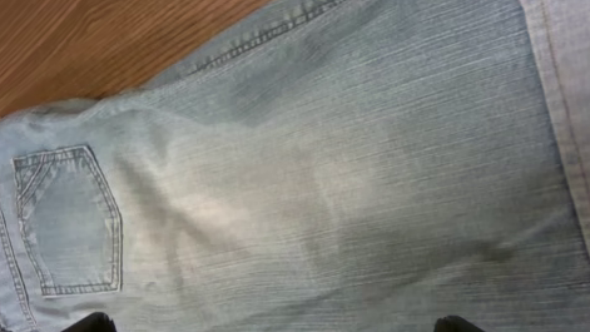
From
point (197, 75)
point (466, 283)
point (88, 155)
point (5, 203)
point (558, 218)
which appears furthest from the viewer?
point (5, 203)

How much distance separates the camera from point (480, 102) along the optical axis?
0.215 meters

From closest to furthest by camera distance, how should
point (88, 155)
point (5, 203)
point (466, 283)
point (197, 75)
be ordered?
point (466, 283)
point (197, 75)
point (88, 155)
point (5, 203)

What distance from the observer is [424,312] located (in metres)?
0.242

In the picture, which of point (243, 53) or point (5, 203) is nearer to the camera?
point (243, 53)

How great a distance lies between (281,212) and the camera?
0.890ft

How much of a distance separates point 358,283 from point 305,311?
46 mm

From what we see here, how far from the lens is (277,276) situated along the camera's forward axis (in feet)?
0.916

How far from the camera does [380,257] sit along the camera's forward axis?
249mm

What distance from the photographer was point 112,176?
1.026 ft

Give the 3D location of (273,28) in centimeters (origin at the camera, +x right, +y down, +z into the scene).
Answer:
(-1.3, -8.4, 25.3)

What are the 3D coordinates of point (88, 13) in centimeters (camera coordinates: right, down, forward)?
(-16.1, -11.9, 31.2)

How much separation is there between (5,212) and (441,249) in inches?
14.99

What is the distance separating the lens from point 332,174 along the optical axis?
0.830 ft

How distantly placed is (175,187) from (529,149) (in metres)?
0.227

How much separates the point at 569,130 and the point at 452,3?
0.084 meters

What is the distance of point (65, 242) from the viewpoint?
0.334 m

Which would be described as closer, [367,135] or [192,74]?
[367,135]

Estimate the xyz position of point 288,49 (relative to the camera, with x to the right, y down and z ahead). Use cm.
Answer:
(-0.4, -7.1, 25.2)

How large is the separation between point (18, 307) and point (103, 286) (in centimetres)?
12.6

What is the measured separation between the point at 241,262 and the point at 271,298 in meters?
0.033

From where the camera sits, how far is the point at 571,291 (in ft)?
0.683

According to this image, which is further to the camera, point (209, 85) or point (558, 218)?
point (209, 85)
